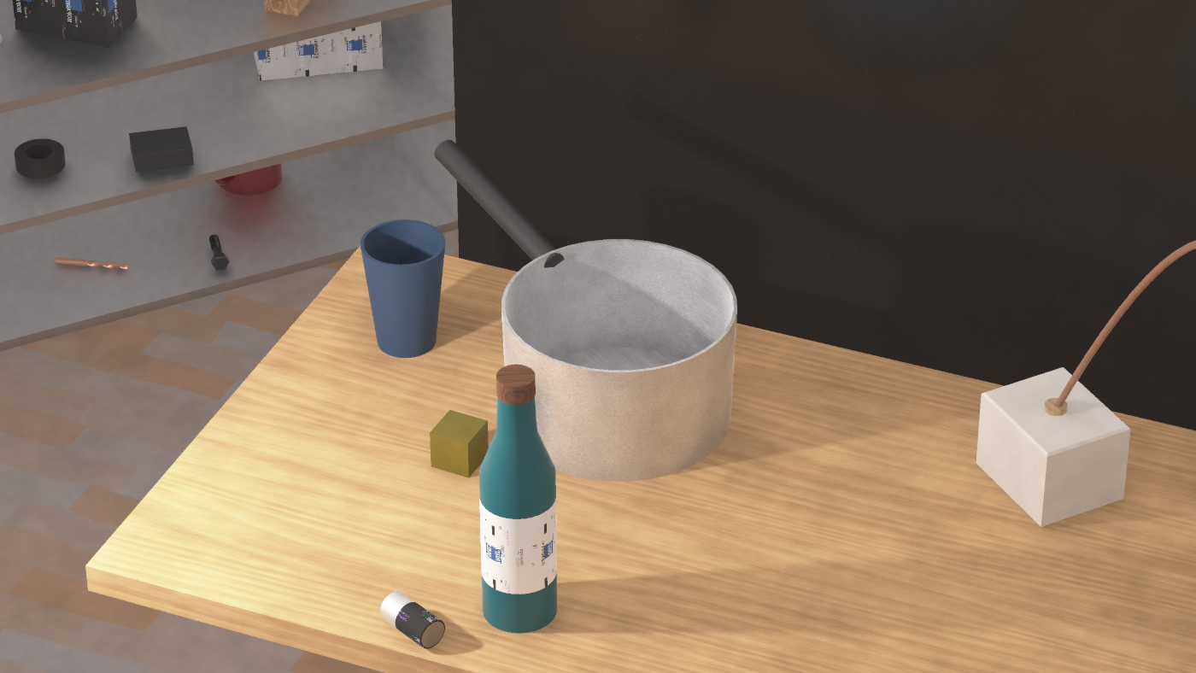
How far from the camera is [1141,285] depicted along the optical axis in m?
2.826

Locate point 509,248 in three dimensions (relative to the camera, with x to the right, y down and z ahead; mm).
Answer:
(-88, -87, 3551)

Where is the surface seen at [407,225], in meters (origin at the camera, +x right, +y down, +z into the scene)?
(-0.168, -0.098, 3.151)

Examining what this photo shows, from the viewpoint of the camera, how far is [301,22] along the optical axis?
4.225 meters

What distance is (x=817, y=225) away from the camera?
3.387 metres

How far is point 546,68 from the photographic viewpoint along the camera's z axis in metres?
3.413

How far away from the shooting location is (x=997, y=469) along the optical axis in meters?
2.998

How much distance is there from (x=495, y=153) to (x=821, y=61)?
37.7 centimetres

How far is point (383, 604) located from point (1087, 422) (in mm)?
602

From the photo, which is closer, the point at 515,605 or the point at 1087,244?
the point at 515,605

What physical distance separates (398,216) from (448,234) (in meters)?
0.067

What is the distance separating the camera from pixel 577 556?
293.0cm

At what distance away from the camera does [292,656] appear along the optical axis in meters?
3.792

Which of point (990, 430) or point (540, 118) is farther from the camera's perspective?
point (540, 118)

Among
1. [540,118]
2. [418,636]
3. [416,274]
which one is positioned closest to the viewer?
[418,636]

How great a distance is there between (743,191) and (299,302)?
42.01 inches

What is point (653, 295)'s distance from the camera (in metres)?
3.130
